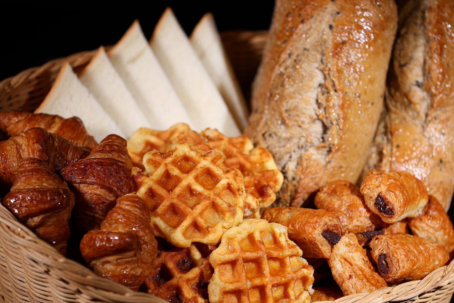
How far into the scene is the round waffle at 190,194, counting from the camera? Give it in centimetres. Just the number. 37.5
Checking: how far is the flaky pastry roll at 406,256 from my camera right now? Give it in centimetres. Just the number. 36.3
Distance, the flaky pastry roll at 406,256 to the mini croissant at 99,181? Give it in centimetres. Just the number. 21.8
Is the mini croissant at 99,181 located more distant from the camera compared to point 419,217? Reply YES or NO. NO
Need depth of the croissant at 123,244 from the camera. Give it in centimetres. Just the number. 29.7
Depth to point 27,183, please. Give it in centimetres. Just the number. 31.5
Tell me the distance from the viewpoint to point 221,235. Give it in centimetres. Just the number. 34.8
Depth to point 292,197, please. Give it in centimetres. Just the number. 44.2
